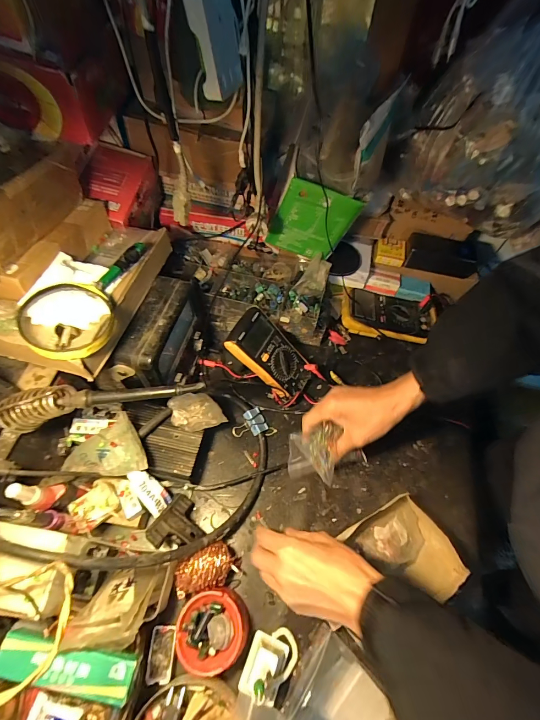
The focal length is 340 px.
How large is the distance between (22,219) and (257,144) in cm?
28.2

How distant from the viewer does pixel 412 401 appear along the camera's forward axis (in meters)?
0.417

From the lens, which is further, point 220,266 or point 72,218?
point 220,266

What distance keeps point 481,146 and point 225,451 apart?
1.863 feet

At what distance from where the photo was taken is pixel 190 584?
1.373 feet

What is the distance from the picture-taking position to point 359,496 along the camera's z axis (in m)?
0.525

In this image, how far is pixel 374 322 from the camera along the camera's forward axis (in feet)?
2.118

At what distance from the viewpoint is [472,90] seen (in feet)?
1.350

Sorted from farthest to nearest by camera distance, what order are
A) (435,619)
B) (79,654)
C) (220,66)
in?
(79,654)
(220,66)
(435,619)

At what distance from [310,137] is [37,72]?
33.4 centimetres

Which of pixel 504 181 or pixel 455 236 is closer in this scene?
pixel 504 181

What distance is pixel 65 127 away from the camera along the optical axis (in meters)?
0.417

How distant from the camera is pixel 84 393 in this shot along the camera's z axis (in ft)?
1.262

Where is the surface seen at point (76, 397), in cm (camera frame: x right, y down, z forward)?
(-22.2, 4.3, 38.5)

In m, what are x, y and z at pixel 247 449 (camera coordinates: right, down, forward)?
(-0.037, 0.148, 0.560)

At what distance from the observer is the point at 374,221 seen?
2.081 ft

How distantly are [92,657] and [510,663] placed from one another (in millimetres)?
387

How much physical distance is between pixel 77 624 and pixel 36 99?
595 millimetres

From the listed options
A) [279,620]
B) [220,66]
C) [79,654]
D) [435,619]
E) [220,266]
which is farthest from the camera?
[220,266]

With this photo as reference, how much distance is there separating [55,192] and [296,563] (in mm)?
519

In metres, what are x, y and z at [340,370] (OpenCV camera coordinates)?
(0.133, 0.019, 0.631)

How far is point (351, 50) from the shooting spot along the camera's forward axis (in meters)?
0.518
